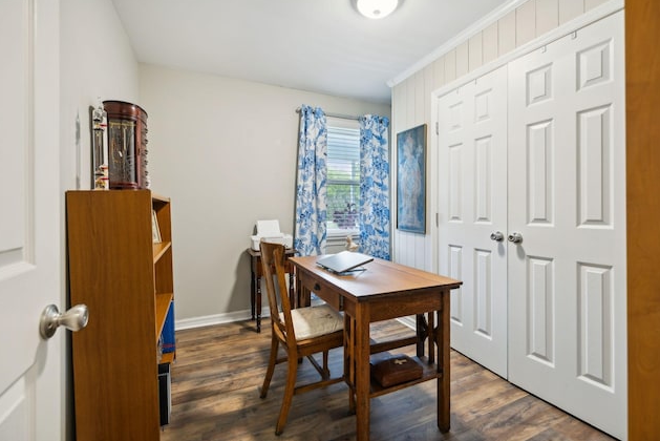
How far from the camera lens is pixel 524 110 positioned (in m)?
1.91

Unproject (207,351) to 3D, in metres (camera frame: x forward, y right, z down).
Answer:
(2.50, -1.01, 1.07)

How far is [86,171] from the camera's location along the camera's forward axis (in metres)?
1.47

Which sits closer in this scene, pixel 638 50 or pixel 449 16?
pixel 638 50

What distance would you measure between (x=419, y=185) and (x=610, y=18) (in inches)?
63.9

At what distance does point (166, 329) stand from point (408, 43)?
2.84 metres

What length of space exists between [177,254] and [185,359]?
39.6 inches

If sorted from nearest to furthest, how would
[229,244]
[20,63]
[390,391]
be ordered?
[20,63] → [390,391] → [229,244]

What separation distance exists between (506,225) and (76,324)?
7.35 ft

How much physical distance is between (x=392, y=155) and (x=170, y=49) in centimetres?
227

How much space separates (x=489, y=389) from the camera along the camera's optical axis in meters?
1.97

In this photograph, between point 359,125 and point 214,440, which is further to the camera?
point 359,125

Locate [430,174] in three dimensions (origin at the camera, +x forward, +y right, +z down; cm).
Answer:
(274, 91, -41)

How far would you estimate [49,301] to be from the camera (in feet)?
2.12

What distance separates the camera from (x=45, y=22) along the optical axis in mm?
641

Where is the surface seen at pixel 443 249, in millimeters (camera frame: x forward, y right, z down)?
(2599, 969, 245)

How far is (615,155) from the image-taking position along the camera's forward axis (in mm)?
1516

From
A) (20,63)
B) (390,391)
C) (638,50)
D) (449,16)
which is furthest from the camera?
(449,16)

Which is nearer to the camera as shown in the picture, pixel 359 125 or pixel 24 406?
pixel 24 406

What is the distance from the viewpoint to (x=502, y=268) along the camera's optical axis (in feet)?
6.87

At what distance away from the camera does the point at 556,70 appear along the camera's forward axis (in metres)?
1.74

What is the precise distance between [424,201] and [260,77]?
2042 mm

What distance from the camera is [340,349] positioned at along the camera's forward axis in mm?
2572
